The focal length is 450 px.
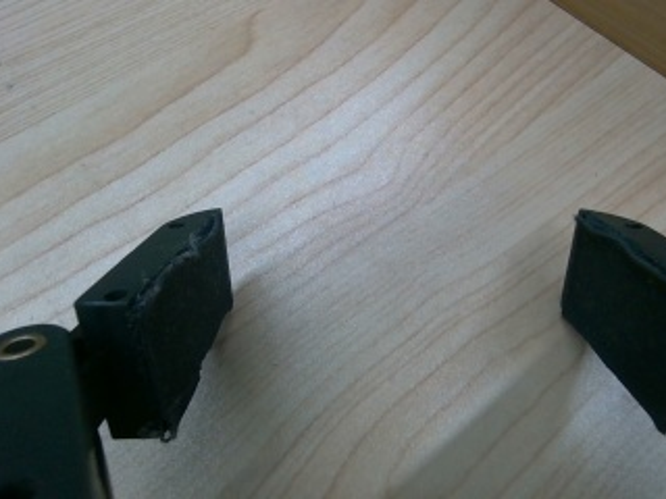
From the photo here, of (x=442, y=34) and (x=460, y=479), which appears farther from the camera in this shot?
(x=442, y=34)

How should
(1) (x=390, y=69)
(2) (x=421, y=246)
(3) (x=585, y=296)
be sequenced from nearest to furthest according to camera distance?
1. (3) (x=585, y=296)
2. (2) (x=421, y=246)
3. (1) (x=390, y=69)

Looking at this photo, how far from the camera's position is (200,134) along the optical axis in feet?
0.400

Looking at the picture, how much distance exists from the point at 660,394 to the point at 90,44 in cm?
16.4

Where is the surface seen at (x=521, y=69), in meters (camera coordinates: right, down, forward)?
(0.054, -0.052, 0.126)

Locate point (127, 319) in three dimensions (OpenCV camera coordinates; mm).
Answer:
(-27, 9, 63)

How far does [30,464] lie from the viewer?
0.155 ft

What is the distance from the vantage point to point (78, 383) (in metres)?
0.058

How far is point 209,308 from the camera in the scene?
0.270 feet

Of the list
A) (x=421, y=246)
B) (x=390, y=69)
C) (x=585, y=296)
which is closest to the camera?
(x=585, y=296)

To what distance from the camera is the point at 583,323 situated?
0.278ft

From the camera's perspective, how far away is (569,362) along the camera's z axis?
9.2 centimetres

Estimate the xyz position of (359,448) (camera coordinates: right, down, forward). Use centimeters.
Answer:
(0.5, 3.9, 8.8)

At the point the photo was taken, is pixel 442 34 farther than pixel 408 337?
Yes

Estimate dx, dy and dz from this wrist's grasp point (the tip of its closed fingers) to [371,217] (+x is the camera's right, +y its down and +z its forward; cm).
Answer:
(-0.3, -0.3, 0.2)

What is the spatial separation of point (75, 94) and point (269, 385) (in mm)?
99

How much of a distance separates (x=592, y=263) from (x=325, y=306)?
5.4 cm

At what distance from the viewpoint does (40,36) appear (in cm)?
14.1

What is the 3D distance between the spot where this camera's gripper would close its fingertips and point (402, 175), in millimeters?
16

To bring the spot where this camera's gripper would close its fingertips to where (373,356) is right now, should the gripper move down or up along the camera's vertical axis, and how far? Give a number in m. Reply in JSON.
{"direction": "down", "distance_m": 0.027}

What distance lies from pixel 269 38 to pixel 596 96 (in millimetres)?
96

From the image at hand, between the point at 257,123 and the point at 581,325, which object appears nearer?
the point at 581,325

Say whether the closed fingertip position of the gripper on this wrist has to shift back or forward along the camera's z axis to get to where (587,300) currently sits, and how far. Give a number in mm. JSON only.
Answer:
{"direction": "back", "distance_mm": 29}

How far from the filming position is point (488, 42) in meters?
0.131

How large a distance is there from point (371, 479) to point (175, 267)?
0.053 meters

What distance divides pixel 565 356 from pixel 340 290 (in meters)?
0.050

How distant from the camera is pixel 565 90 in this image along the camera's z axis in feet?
0.400
